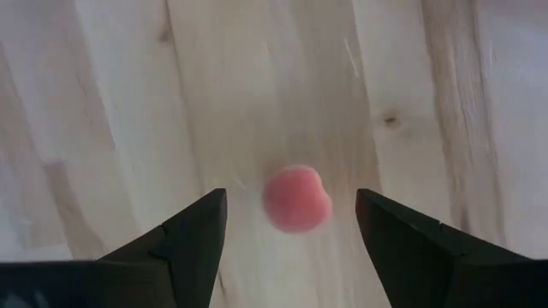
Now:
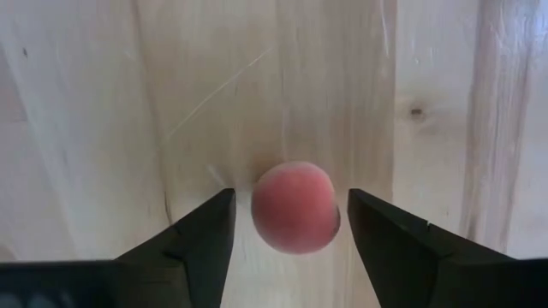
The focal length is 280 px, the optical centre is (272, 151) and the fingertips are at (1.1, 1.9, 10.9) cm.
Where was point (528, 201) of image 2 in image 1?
[516, 193]
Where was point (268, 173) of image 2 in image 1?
[273, 174]
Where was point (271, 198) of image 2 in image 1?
[274, 193]
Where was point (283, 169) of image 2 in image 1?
[283, 171]
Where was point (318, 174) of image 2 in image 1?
[311, 171]
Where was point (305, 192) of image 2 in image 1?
[299, 187]
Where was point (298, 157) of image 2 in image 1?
[297, 162]
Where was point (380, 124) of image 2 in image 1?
[361, 132]
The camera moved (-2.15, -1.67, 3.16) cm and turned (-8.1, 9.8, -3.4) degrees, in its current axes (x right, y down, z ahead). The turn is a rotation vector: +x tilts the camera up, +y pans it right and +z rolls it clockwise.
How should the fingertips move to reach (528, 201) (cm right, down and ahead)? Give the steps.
In image 1: (516, 193)
Lens distortion: small
Without the rotation = (516, 193) rotated by (8.1, -9.8, 3.4) degrees = (438, 162)
Parallax in x = 438 - 528 = -90 px
Pixels from centre = 438 - 272 = 166 px
Depth = (focal length * move right - pixels from centre * move ahead) / parallax = (280 * (-2.15) - 166 * 3.16) / (-90) = (-602 - 524.56) / (-90) = -1126.56 / (-90) = 12.5 cm
Right of the camera ≈ 11.6 cm
Down from the camera ≈ 2.3 cm
From the fingertips = (right, down, depth) - fingertips = (11.6, 2.3, 12.5) - (1.1, 1.9, 10.9) = (10.5, 0.4, 1.6) cm
Between the fingers? no
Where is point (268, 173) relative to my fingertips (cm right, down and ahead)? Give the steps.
In image 1: (273, 174)
Lens distortion: small
Without the rotation = (273, 174) rotated by (8.1, -9.8, 3.4) degrees = (224, 133)
Parallax in x = 224 - 268 = -44 px
Pixels from centre = 224 - 272 = -48 px
Depth = (focal length * move right - pixels from centre * move ahead) / parallax = (280 * (-2.15) - (-48) * 3.16) / (-44) = (-602 - (-151.68)) / (-44) = -450.32 / (-44) = 10.2 cm
Right of the camera = (x - centre x) * depth / focal length = (268 - 272) * 10.2 / 280 = -0.1 cm
Down from the camera = (y - centre y) * depth / focal length = (173 - 151) * 10.2 / 280 = 0.8 cm
From the fingertips = (right, down, depth) - fingertips = (-0.1, 0.8, 10.2) - (1.1, 1.9, 10.9) = (-1.2, -1.1, -0.7) cm
Between the fingers? maybe
